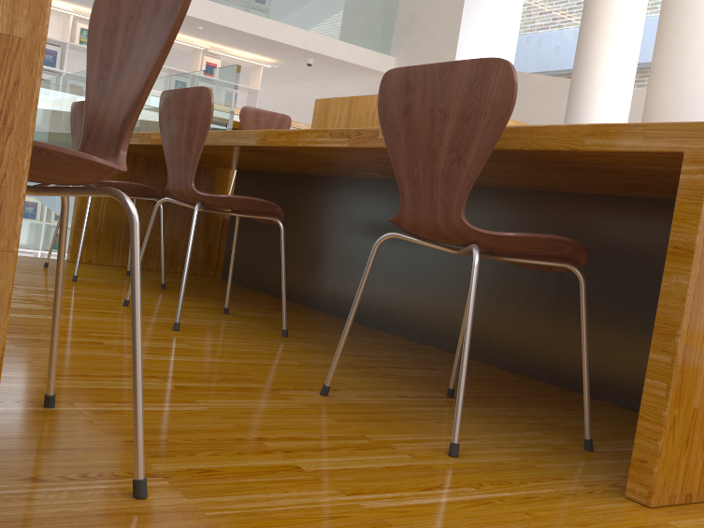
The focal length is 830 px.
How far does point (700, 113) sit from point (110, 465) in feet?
6.59

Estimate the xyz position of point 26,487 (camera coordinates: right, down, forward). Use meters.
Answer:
(-0.39, 0.26, 0.97)

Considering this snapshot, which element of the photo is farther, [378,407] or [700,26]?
[700,26]

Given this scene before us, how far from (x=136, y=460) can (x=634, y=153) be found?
3.10ft

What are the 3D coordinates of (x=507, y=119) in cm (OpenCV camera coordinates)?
(27, -25, 144)

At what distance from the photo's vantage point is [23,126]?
0.55m

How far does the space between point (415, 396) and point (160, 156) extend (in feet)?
8.09

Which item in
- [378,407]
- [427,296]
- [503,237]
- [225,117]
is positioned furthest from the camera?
[225,117]

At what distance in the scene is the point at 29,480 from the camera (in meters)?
1.00

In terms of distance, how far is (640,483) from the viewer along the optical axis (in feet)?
4.33

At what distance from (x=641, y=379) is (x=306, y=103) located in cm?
1064

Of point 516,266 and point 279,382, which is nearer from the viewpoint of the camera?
point 279,382

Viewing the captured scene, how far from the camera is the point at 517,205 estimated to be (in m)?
2.58

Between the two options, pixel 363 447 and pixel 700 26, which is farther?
pixel 700 26

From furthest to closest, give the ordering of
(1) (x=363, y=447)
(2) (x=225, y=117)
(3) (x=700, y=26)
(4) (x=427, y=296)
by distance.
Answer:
(2) (x=225, y=117) > (4) (x=427, y=296) > (3) (x=700, y=26) > (1) (x=363, y=447)

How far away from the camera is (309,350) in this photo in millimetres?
2330

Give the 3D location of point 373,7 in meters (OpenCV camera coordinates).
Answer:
(0.27, -3.19, 10.33)

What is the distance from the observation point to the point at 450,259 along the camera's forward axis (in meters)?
2.80

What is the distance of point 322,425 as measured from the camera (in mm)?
1497

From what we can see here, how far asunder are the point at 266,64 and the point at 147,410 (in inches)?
381

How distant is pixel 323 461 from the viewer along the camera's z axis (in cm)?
128

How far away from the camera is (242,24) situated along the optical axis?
922cm

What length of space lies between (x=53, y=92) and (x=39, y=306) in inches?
68.3
